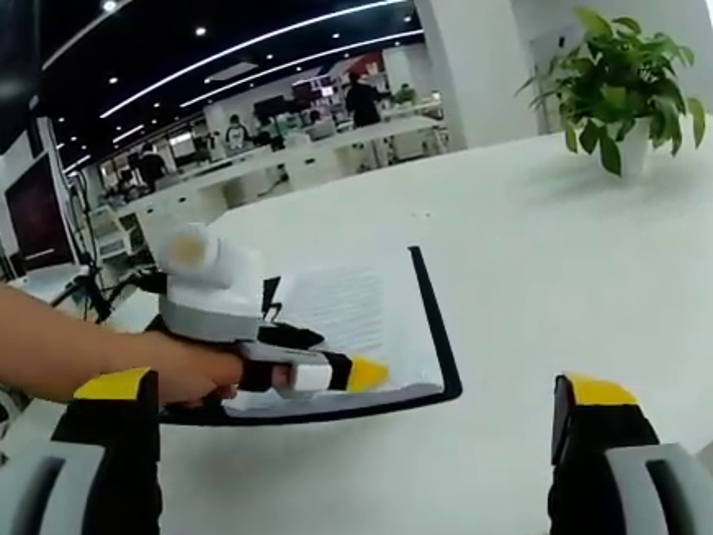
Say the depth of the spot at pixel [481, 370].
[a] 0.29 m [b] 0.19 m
a
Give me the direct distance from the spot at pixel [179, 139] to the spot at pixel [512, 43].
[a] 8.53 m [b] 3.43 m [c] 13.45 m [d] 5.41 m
d
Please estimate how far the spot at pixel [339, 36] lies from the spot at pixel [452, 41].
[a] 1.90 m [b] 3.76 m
b
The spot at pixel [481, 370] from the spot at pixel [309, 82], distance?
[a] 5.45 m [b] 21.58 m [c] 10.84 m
a
